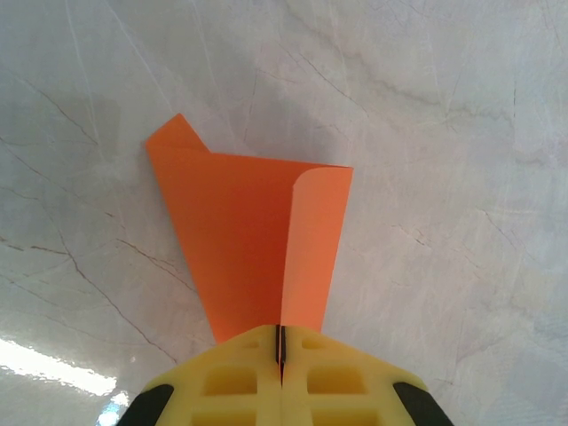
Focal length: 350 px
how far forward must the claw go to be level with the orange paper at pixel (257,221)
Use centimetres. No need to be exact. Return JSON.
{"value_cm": 4}
